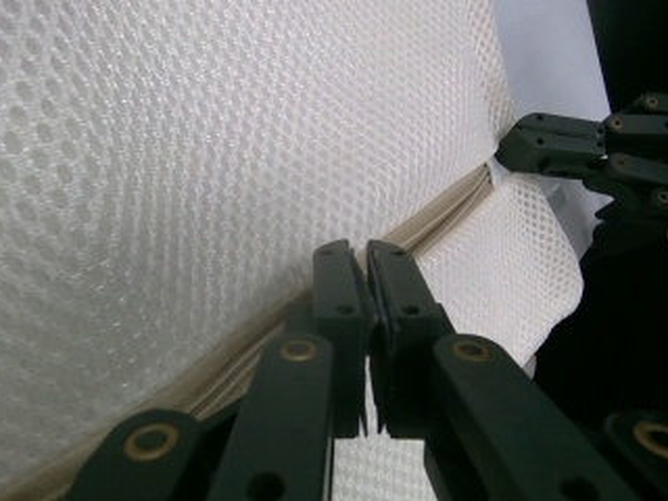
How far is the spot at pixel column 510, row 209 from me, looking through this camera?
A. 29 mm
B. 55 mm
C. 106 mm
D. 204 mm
D
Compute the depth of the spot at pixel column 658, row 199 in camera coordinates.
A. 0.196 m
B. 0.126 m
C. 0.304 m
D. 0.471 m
A
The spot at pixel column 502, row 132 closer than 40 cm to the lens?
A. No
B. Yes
B
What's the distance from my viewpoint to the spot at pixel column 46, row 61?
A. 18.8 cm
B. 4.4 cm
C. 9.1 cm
C
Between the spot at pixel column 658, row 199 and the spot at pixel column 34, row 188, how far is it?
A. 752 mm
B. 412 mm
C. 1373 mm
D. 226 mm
D
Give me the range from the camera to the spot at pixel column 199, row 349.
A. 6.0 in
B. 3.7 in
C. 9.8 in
B
